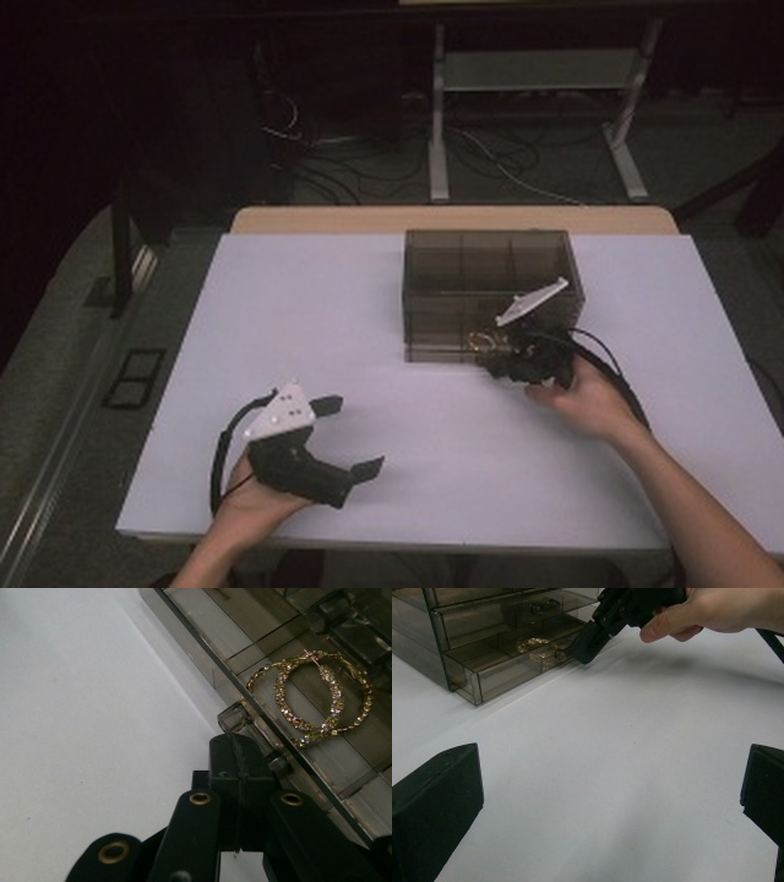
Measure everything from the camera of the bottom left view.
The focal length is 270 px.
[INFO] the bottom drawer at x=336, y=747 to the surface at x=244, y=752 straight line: 58 millimeters
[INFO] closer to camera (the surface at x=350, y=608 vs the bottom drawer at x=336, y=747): The surface at x=350, y=608
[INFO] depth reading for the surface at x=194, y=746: 127 millimeters
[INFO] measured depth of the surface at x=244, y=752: 84 millimeters
